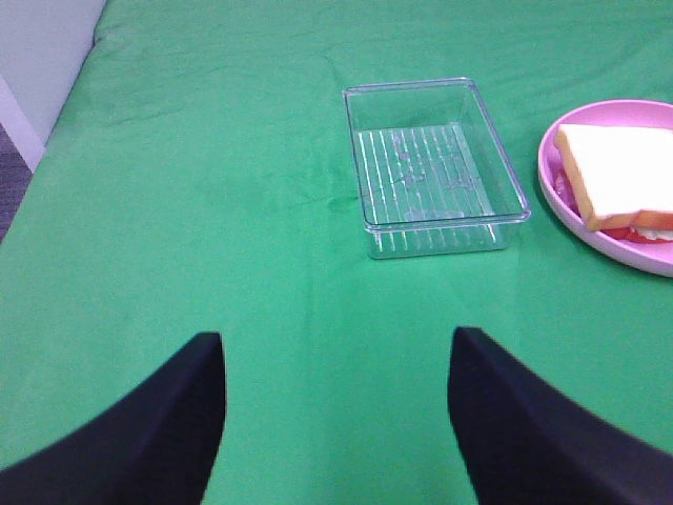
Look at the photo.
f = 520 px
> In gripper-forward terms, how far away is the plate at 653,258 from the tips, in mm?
264mm.
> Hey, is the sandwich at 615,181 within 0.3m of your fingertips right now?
No.
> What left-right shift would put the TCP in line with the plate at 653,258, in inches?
9.8in right.
